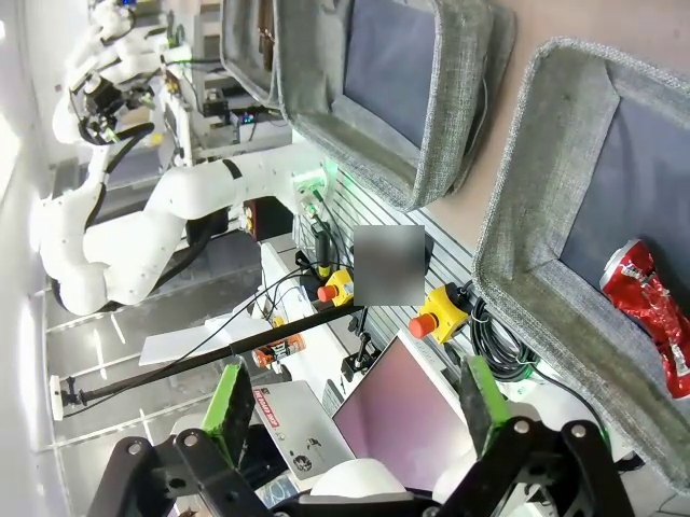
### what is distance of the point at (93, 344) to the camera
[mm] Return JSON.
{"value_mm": 2930}

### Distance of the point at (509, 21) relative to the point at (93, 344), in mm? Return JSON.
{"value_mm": 3677}

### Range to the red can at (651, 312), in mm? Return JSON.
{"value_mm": 223}

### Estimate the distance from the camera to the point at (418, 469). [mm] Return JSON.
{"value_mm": 752}

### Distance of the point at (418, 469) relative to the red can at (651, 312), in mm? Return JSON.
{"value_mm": 667}

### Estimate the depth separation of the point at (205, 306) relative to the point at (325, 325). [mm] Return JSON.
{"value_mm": 2510}

